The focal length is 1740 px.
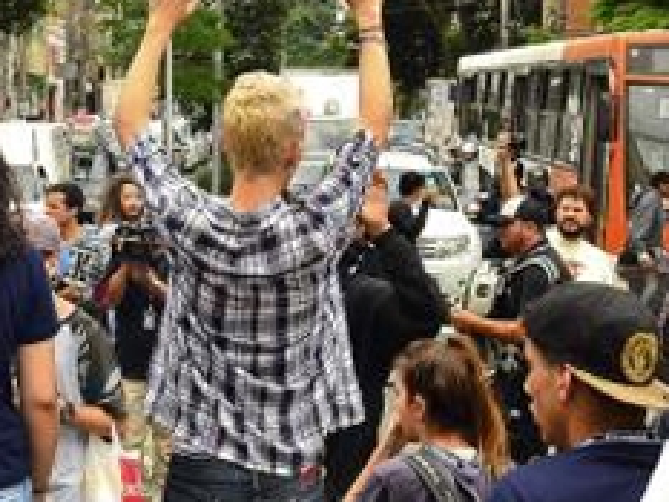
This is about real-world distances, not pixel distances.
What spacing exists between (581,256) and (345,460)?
311 centimetres

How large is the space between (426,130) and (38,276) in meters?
45.0

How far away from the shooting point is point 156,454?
8.87 meters

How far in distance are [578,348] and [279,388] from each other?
4.47 feet

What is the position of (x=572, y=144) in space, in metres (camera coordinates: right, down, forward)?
(3.01, -1.35, 22.43)

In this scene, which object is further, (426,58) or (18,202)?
(426,58)

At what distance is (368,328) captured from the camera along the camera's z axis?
7096mm

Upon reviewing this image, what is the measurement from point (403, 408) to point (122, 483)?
5.09 feet

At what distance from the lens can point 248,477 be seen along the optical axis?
4.40m

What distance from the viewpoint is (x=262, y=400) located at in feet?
14.6

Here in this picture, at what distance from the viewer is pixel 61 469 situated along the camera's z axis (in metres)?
5.60

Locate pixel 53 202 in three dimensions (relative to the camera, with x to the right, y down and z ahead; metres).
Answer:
(-1.66, -0.29, 10.15)

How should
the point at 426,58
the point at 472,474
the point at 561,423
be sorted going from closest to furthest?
1. the point at 561,423
2. the point at 472,474
3. the point at 426,58

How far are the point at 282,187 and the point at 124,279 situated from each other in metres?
4.32

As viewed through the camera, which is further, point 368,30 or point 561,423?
point 368,30

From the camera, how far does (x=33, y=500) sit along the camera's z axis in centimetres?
468

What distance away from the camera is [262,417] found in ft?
14.6

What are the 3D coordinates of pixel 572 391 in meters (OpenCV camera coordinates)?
(0.43, 0.26, 3.24)

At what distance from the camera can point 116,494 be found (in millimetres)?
5668

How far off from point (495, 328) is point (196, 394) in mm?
3525

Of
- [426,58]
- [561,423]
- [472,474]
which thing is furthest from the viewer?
[426,58]

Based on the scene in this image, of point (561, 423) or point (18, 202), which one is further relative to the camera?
point (18, 202)

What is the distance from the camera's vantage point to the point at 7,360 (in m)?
4.47
